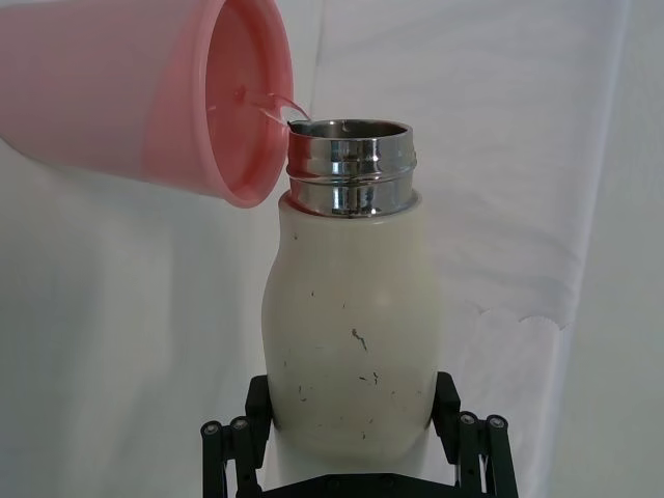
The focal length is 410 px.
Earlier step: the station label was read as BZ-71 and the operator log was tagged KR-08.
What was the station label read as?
BZ-71
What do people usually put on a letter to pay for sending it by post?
A postage stamp
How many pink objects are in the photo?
Just one
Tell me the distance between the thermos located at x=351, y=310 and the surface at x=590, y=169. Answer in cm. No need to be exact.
37 centimeters.
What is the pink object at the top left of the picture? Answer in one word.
Cup
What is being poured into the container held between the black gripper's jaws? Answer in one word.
Liquid
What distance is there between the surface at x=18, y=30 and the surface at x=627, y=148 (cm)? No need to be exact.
48 centimeters.
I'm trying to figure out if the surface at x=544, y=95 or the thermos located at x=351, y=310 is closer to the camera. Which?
The thermos located at x=351, y=310.
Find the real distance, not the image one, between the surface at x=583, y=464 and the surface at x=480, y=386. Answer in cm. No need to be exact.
15 centimeters.
